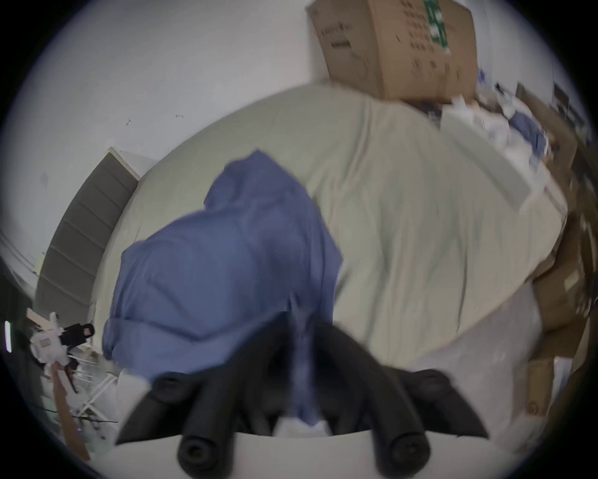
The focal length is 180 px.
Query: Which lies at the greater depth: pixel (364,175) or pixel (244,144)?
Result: Pixel (244,144), it's more distant.
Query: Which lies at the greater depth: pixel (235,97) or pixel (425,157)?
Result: Pixel (235,97), it's more distant.
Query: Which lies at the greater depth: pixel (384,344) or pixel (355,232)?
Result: Pixel (355,232), it's more distant.
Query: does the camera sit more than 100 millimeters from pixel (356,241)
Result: yes
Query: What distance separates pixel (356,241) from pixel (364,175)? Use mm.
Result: Around 131 millimeters.
